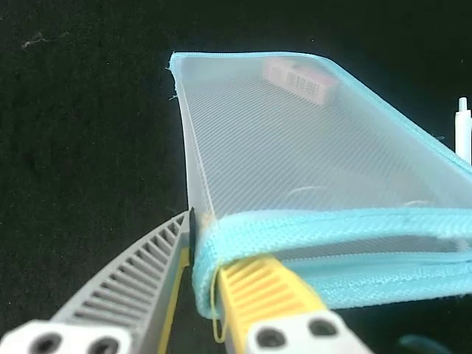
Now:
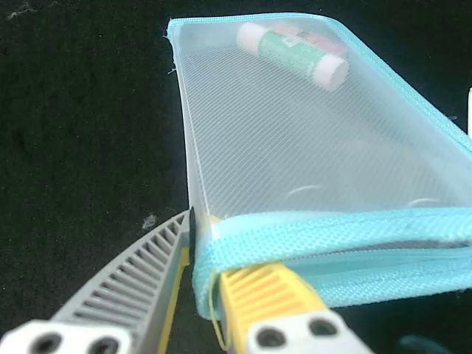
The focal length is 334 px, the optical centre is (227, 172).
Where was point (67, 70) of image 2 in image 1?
[76, 95]
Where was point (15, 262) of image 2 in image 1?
[21, 278]
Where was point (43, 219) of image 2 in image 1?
[49, 236]
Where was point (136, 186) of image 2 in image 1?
[138, 205]
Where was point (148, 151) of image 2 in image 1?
[151, 171]
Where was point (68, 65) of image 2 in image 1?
[77, 90]
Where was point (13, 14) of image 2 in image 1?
[27, 43]
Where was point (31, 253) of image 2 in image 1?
[37, 268]
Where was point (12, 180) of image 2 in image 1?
[21, 198]
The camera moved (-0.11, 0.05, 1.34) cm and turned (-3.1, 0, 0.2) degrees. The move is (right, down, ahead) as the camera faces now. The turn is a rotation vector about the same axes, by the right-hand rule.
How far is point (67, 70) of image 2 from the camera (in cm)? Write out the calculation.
Match in image 1: (76, 95)
Lens distortion: small
With the camera's turn undone = (76, 95) rotated by (3.1, 0, -0.2) degrees = (74, 76)
Disparity in x = 74 − 67 = 7 px, too small to triangulate
Estimated depth ≈ 26.0 cm
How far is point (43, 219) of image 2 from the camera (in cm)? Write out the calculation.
Match in image 1: (49, 236)
Lens distortion: small
With the camera's turn undone = (49, 236) rotated by (3.1, 0, -0.2) degrees = (51, 218)
Disparity in x = 51 − 43 = 8 px, too small to triangulate
Estimated depth ≈ 25.0 cm
